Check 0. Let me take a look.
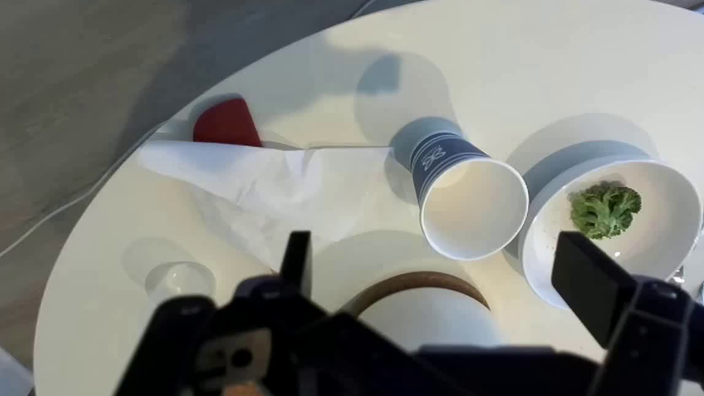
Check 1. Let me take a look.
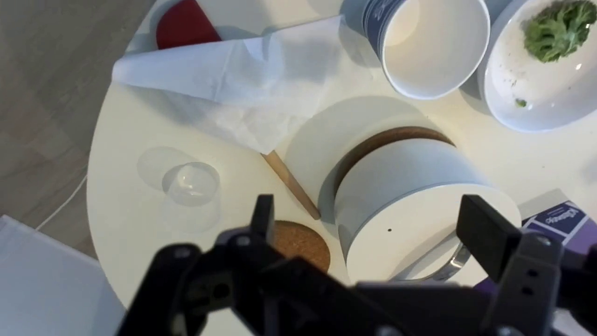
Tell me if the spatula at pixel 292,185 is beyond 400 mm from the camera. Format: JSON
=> {"result": true}
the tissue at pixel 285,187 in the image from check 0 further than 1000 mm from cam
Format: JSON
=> {"result": false}
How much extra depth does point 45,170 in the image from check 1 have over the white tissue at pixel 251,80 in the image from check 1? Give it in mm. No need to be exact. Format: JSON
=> {"result_mm": 884}
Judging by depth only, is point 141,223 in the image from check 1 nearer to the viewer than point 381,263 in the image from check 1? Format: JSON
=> {"result": false}
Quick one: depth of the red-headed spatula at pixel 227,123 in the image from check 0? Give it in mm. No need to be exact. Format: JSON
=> {"result_mm": 407}
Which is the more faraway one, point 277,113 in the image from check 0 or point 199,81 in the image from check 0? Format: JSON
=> {"result": "point 199,81 in the image from check 0"}
